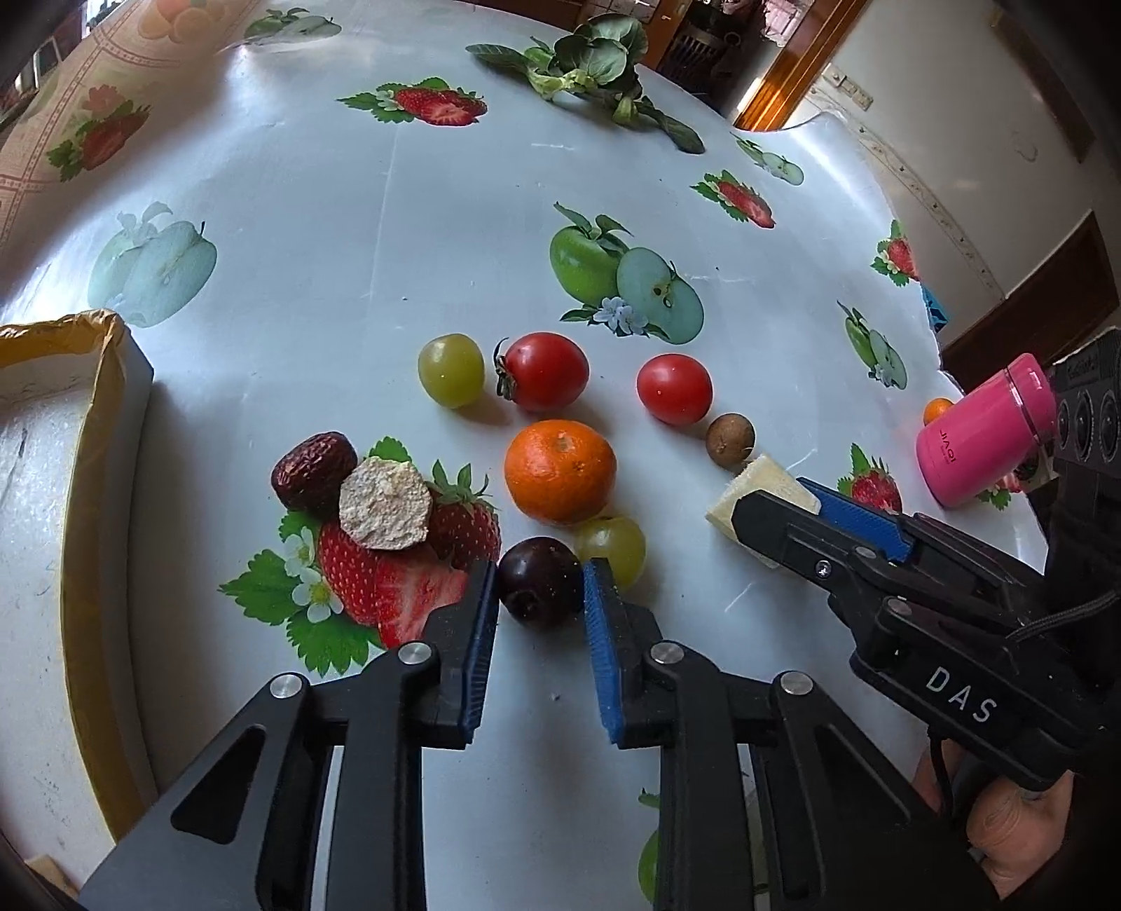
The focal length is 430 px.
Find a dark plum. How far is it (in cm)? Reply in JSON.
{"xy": [539, 570], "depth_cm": 11.6}
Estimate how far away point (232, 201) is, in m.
0.147
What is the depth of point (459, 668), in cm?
7.6
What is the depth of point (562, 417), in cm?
16.9
